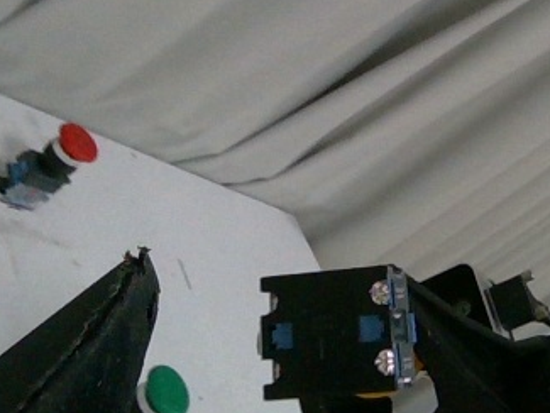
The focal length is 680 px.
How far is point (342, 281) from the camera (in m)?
0.175
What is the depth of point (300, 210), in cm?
106.1
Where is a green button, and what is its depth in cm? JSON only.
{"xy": [166, 391], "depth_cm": 45.8}
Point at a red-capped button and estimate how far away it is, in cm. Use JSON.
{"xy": [77, 141], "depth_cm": 54.2}
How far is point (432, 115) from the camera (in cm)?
96.7
